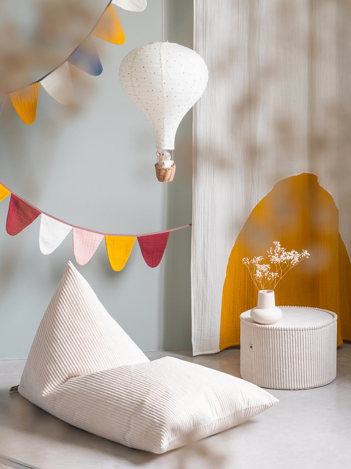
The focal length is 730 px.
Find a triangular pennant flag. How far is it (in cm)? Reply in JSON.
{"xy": [19, 215], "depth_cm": 319.9}
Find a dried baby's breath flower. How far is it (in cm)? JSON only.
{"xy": [278, 262], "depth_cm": 364.5}
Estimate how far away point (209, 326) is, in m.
3.748
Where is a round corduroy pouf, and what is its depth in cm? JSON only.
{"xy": [290, 349], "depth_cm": 323.8}
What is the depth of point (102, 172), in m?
3.676
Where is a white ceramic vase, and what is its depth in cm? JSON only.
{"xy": [265, 308], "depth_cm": 332.2}
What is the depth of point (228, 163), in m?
1.402
